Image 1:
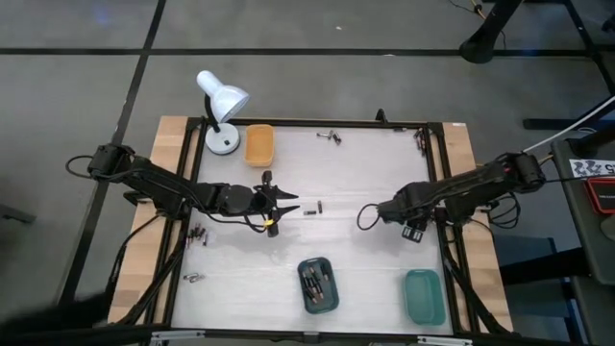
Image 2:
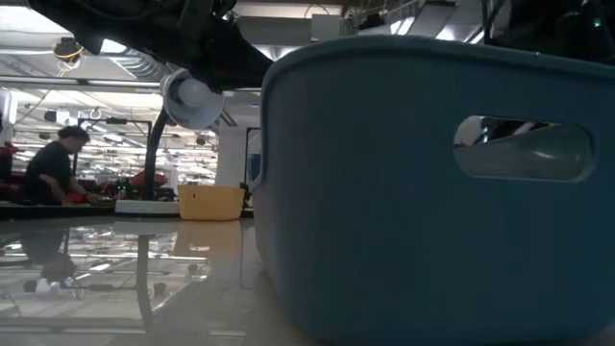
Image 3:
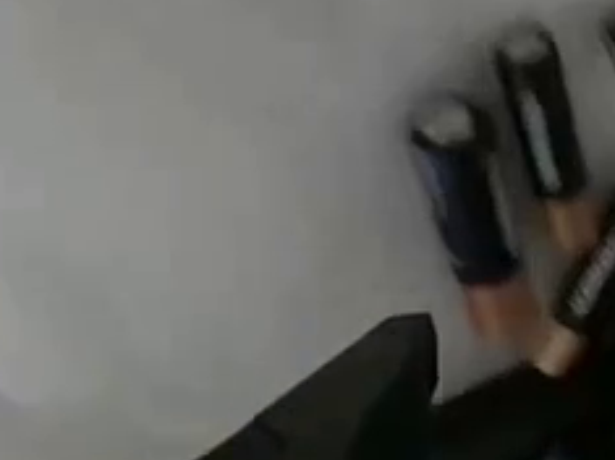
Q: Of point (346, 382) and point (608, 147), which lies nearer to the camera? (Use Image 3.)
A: point (346, 382)
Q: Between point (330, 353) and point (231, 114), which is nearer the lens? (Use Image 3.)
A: point (231, 114)
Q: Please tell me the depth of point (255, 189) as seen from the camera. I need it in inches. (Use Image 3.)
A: 6.0
